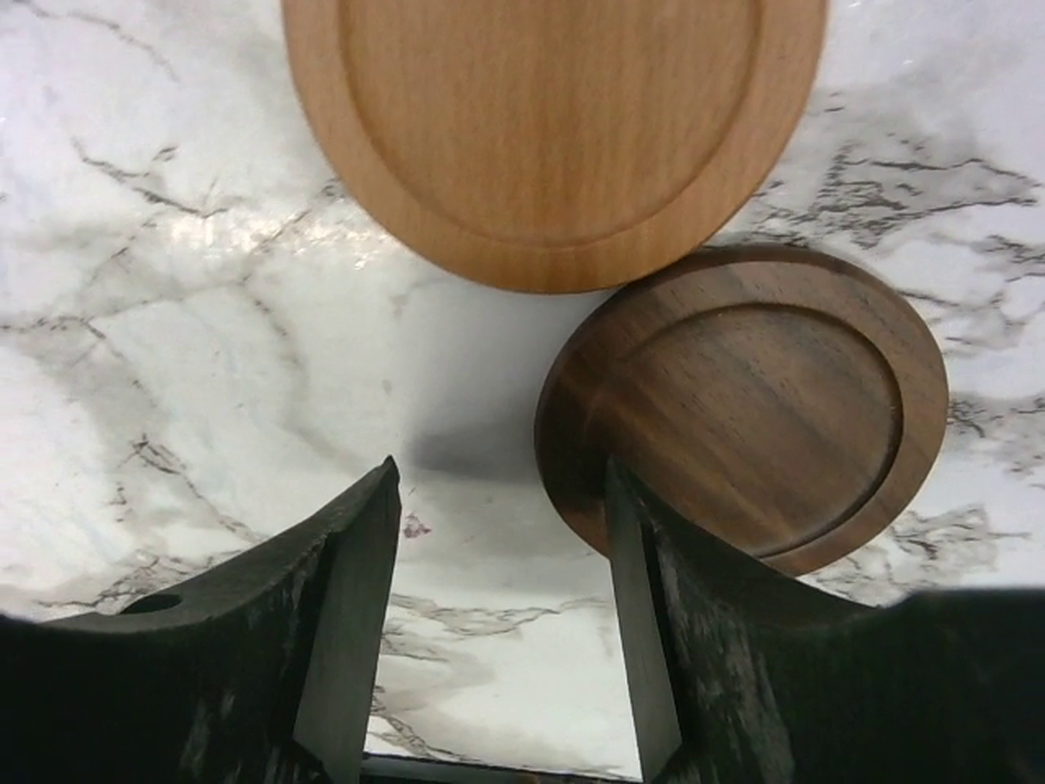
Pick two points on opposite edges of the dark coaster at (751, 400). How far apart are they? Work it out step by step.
Physical size: about 8.6 cm
Edges: (544, 385), (944, 427)
Size in the image = sqrt((944 - 544)^2 + (427 - 385)^2) = 402 px
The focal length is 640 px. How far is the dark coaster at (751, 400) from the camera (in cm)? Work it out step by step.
Depth = focal length * physical size / size in the image = 640 * 8.6 / 402 = 13.7 cm
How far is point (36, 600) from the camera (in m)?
0.196
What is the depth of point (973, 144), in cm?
11.6
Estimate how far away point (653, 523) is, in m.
0.103
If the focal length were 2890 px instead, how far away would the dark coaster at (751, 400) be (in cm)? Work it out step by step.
Depth = focal length * physical size / size in the image = 2890 * 8.6 / 402 = 61.8 cm
